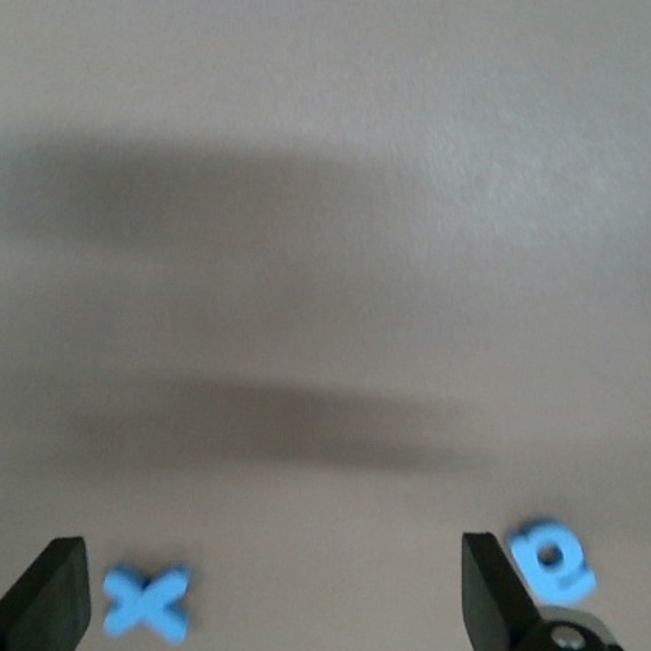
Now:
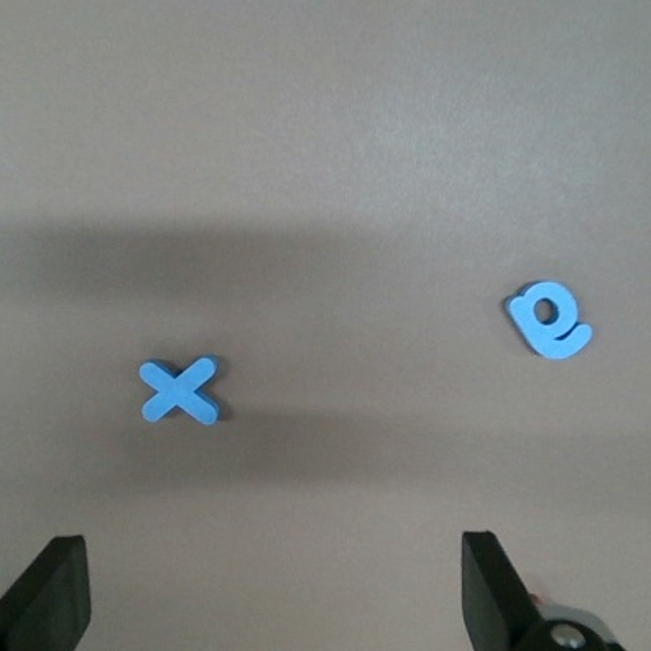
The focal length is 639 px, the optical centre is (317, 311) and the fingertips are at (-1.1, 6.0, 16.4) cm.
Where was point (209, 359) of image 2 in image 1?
[181, 573]
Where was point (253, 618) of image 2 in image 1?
out of view
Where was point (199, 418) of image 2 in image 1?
[164, 637]
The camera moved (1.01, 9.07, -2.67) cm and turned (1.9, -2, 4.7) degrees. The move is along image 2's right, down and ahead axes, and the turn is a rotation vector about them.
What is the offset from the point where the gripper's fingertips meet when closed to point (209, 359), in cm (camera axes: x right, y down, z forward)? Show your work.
Match in image 1: (181, 573)
Lens distortion: small
Corrected for the turn = (181, 573) rotated by (-1.9, 2, -4.7) degrees = (225, 606)
Parallax in y = 606 - 359 = 247 px
Pixels from centre = 606 - 311 = 295 px
Depth = (focal length × move down - pixels from centre × move ahead) / parallax = (639 × 9.07 - 295 × (-2.67)) / 247 = (5795.73 - (-787.65)) / 247 = 6583.38 / 247 = 26.7 cm
Right of the camera = (x - centre x) × depth / focal length = (209 - 317) × 26.7 / 639 = -4.5 cm
Down from the camera = (y - centre y) × depth / focal length = (359 - 311) × 26.7 / 639 = 2.0 cm
Offset = (right, down, depth) - fingertips = (-4.5, 2.0, 26.7) - (-1.1, 6.0, 16.4) = (-3.4, -4.0, 10.3) cm
Between the fingers? no
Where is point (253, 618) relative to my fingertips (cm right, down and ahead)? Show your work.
Match in image 1: out of view, so can't triangulate
Depth ≈ 28.6 cm
Right of the camera ≈ -2.9 cm
Down from the camera ≈ 13.9 cm
Offset = (right, down, depth) - fingertips = (-2.9, 13.9, 28.6) - (-1.1, 6.0, 16.4) = (-1.8, 7.9, 12.2) cm
Between the fingers? no
